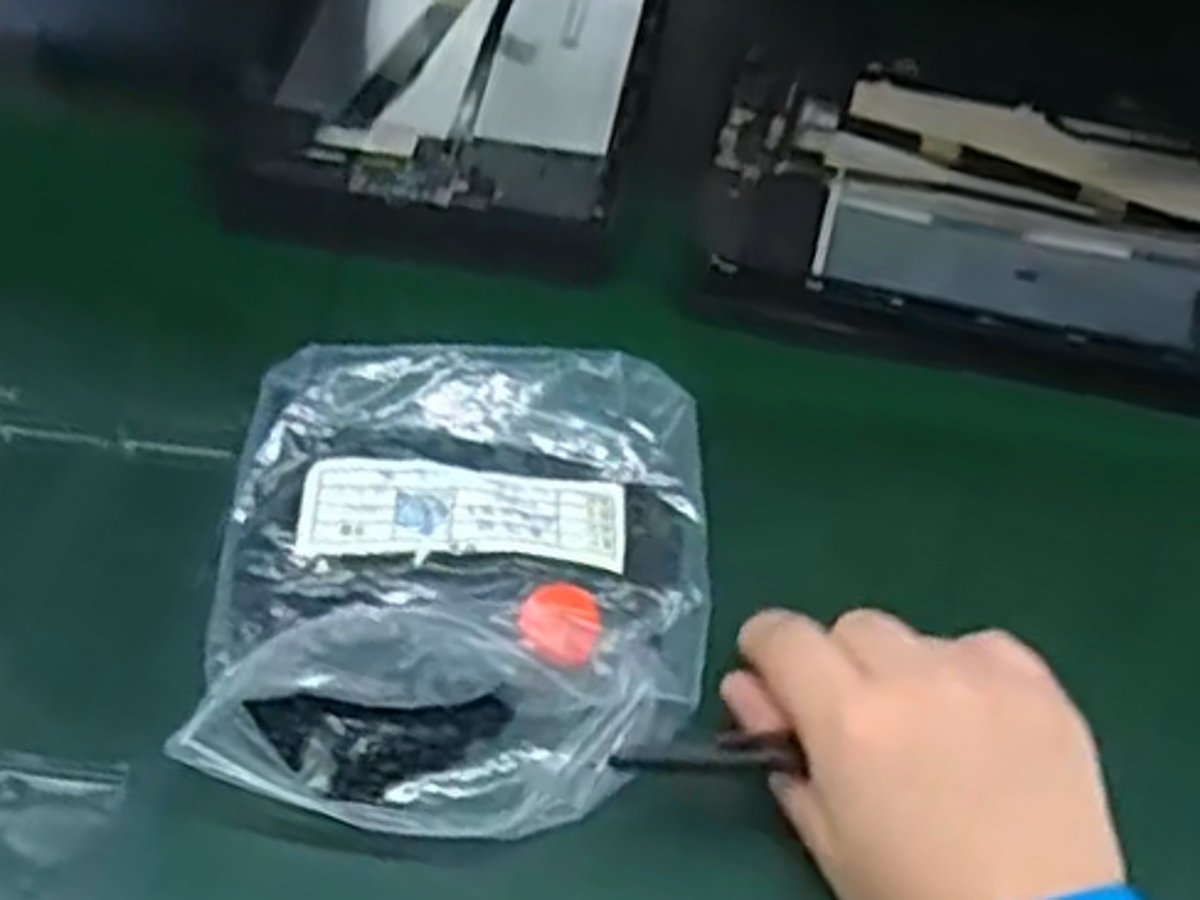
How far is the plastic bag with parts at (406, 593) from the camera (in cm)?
44.2
